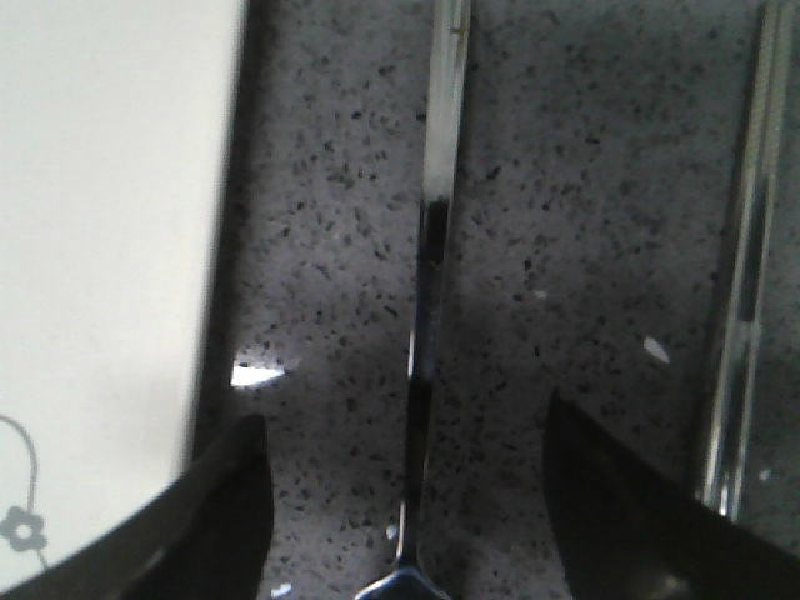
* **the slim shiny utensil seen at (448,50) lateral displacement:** Right 0.4 inches
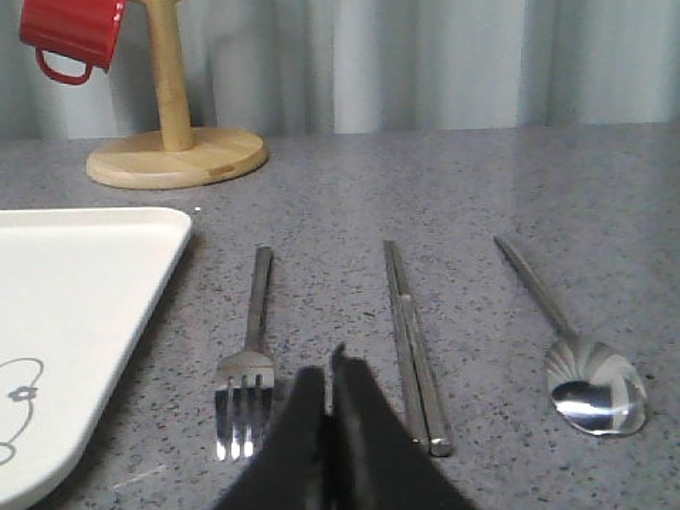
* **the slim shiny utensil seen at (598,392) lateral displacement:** Right 4.0 inches
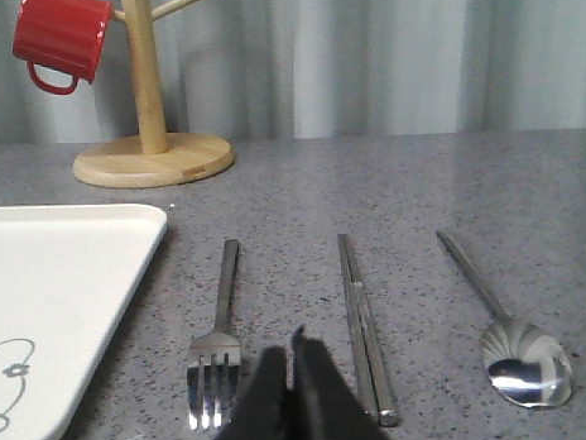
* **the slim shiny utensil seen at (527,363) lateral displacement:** Right 4.0 inches
